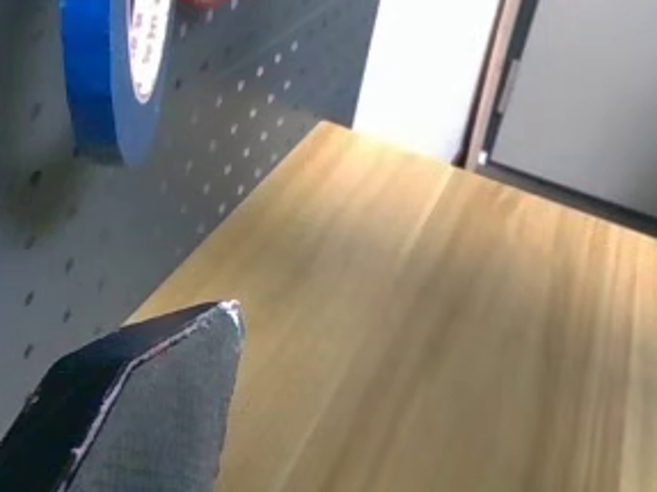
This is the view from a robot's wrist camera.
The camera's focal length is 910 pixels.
Q: Could you estimate how far the surface at (95, 122) is from the camera in centimetres? Leave out the unit.
A: 26.5
Q: Could you estimate how far the surface at (124, 278) is from the camera in centimetres? Leave out the unit.
A: 41.6
Q: Could you estimate how far the surface at (475, 445) is from the camera in centimetres? Leave out the unit.
A: 40.1
Q: Could you estimate how far the surface at (273, 236) is from the camera in centimetres? Leave out the unit.
A: 50.6
Q: Could you estimate how far the surface at (99, 454) is from the camera in centimetres? Leave out the unit.
A: 7.1
Q: Could you estimate how far the surface at (179, 1) is from the camera in centimetres? Leave out the unit.
A: 36.2
